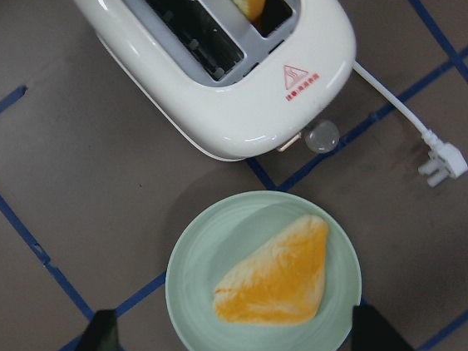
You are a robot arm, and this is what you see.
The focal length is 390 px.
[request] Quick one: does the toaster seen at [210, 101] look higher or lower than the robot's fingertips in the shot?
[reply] higher
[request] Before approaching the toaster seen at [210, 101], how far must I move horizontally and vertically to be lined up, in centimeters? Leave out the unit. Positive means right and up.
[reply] [-0.8, +9.5]
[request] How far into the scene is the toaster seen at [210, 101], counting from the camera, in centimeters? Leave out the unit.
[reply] 24.6
